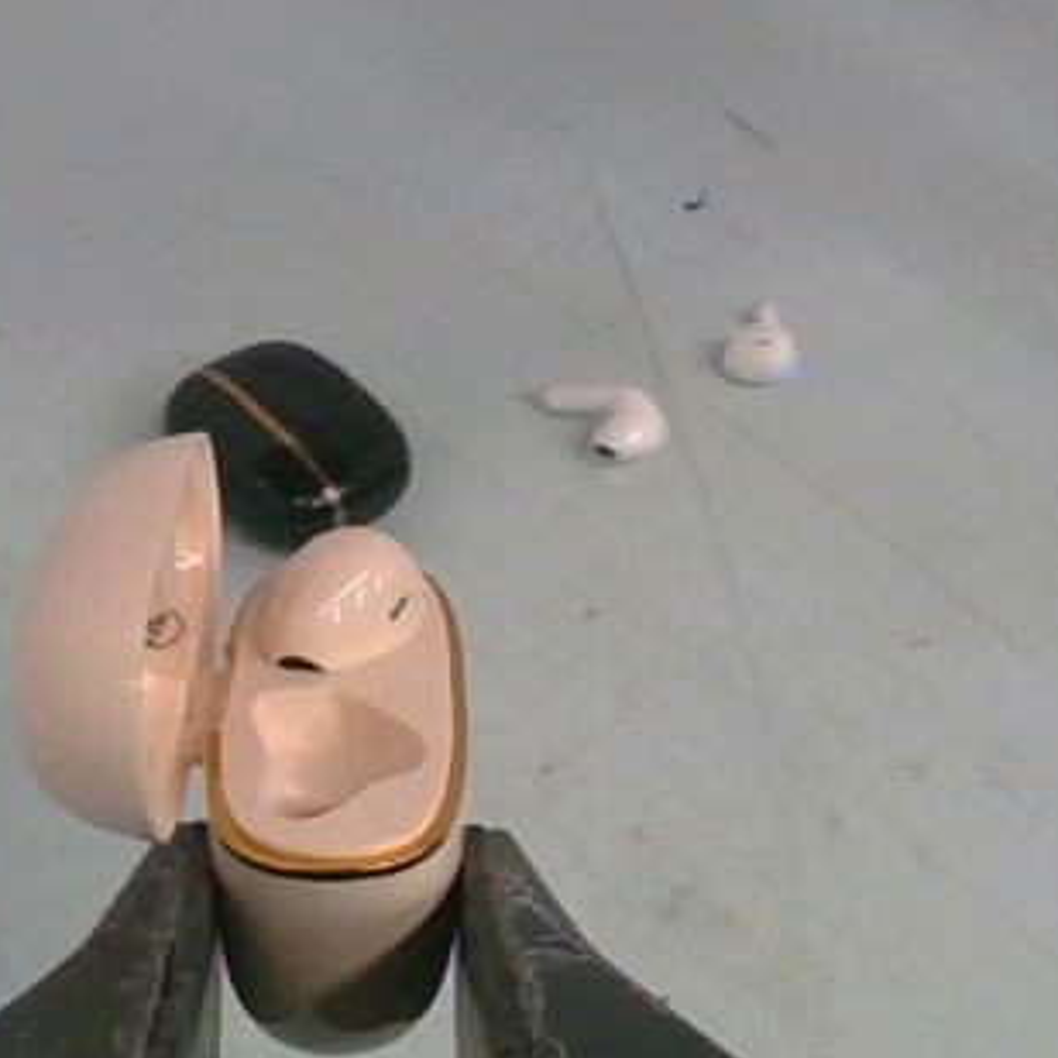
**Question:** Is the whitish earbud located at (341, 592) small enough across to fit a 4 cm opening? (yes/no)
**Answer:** yes

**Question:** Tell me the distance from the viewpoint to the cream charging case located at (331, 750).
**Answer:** 13.0 cm

